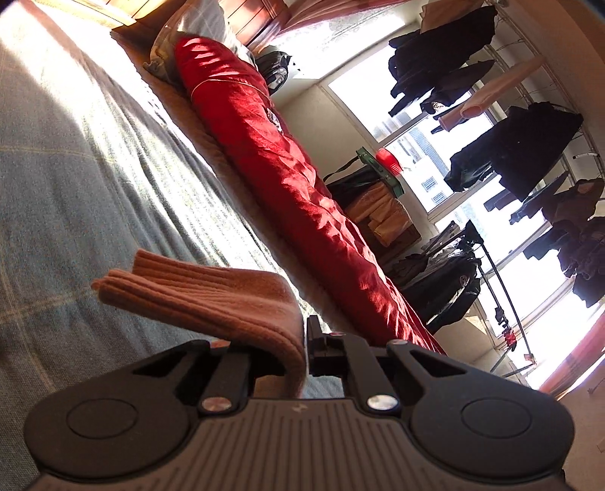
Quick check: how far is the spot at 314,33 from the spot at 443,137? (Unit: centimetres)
approx. 135.3 centimetres
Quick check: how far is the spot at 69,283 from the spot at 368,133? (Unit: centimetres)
approx. 240.6 centimetres
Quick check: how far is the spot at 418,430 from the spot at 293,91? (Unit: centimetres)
approx. 252.7 centimetres
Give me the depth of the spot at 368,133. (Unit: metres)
approx. 2.183 metres
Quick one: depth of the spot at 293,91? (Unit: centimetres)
approx. 212.2 centimetres
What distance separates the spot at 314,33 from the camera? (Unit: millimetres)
approx. 1397 millimetres
